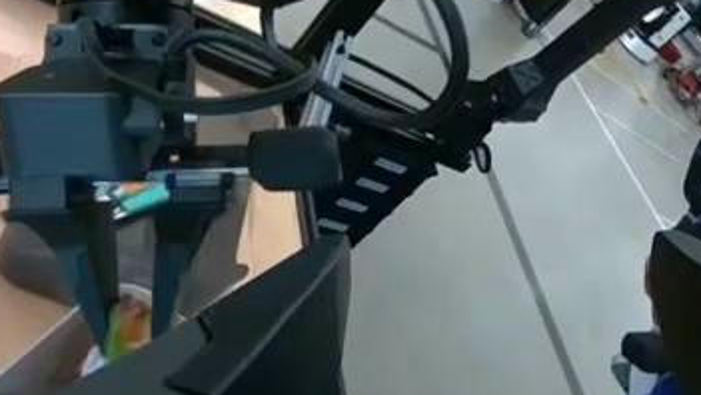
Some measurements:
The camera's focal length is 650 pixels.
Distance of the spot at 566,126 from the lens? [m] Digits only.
3.80
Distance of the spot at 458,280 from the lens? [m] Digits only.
2.19
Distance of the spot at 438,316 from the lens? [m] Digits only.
2.02
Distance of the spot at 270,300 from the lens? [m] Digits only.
0.08
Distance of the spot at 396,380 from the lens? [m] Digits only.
1.76
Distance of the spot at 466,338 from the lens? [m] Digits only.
2.03
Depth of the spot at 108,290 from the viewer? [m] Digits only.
0.31
